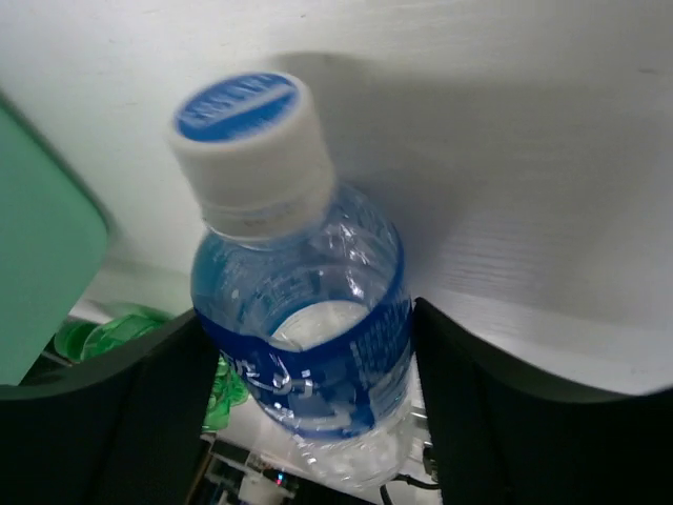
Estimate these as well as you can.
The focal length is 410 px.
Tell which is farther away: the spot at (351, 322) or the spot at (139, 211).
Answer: The spot at (139, 211).
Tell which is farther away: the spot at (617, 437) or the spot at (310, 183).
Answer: The spot at (310, 183).
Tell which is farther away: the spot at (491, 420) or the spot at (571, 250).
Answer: The spot at (571, 250).
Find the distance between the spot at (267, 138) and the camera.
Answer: 7.7 cm.
